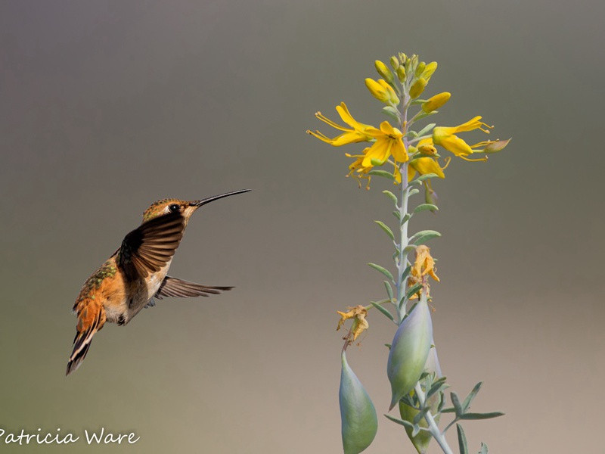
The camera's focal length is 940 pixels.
Input: How much further from the lens than the spot at 445,134 is the spot at 120,310? Tell me briefly.
Output: Close to 7.7 cm.
Input: What depth does the camera see the green seed pod at 409,350 at? Tell me briefly.
Output: Around 25.6 cm.
Input: is the spot at 401,373 behind the spot at 155,259 depth-wise
Write 1 for yes and 0 for no.
Output: 0
